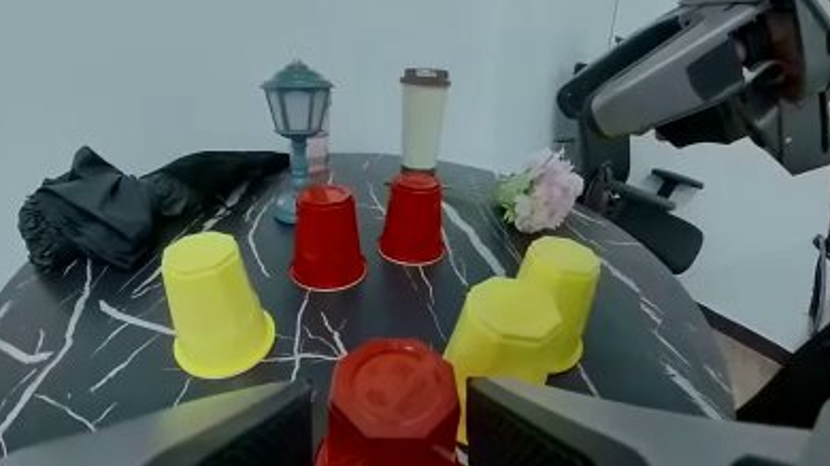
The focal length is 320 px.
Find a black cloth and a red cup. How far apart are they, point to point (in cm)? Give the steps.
Black cloth: pixel (101, 215), depth ≈ 25.8 cm
Red cup: pixel (328, 260), depth ≈ 27.1 cm
Gap across the image ≈ 23.9 cm
Depth gap = 27.1 − 25.8 = 1.3 cm
Straight-line distance = √(gap across the image² + depth gap²) = √(23.9² + 1.3²) = 23.9 cm
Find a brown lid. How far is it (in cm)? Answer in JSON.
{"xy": [433, 79], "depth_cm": 50.8}
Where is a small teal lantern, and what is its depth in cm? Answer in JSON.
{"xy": [294, 94], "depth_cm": 32.7}
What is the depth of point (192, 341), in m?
0.18
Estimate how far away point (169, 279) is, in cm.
16.5
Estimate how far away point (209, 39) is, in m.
0.51
